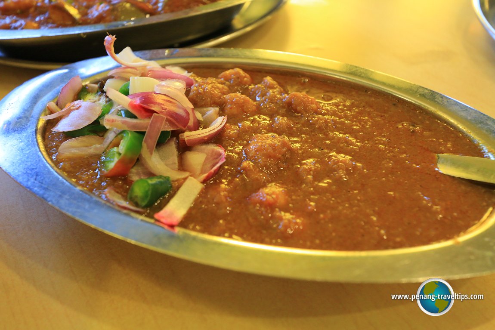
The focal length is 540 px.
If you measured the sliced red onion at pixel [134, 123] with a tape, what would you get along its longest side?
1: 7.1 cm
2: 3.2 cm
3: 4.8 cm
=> 2
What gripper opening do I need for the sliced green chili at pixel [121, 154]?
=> 1.3 cm.
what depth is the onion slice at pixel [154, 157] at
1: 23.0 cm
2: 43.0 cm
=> 1
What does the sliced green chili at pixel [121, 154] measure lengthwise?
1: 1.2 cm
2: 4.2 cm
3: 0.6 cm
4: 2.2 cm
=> 4
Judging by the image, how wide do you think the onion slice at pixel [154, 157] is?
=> 0.7 cm.
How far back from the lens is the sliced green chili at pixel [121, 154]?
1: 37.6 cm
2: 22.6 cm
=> 2
